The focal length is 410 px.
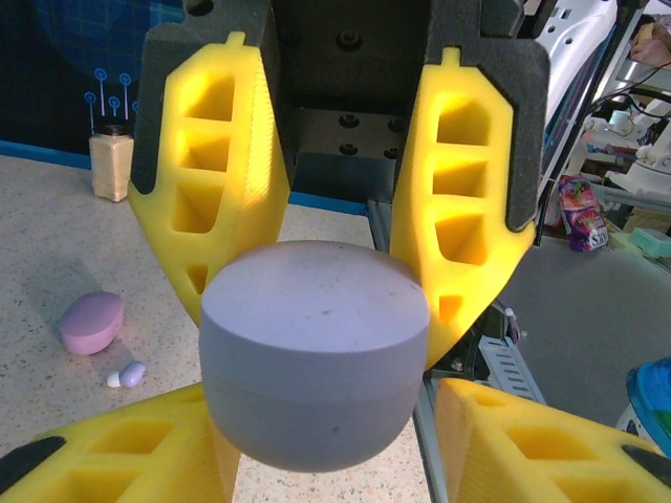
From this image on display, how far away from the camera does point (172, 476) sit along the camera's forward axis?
55 mm

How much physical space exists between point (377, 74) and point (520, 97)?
0.046 meters

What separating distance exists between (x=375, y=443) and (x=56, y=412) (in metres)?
0.313

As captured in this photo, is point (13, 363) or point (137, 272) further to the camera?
point (137, 272)

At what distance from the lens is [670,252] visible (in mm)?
758

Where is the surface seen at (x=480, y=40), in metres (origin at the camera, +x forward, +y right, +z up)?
(0.083, 0.030, 0.043)

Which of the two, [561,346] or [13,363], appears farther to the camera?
[561,346]

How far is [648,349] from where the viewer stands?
506 millimetres

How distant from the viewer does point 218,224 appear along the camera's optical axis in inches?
3.30

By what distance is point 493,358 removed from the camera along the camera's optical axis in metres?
0.429

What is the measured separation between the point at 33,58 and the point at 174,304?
504 mm

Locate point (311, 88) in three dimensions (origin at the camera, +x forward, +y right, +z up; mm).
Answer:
(122, -7, 49)

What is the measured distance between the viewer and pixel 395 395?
2.36 inches

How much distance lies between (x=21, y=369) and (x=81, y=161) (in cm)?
46.3

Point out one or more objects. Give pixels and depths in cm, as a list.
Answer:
- pink case [90,322]: 32.8 cm
- earbuds [127,373]: 30.9 cm

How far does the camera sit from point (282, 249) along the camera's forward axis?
0.274ft

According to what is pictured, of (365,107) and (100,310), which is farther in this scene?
(100,310)

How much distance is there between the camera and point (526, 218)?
0.080 metres
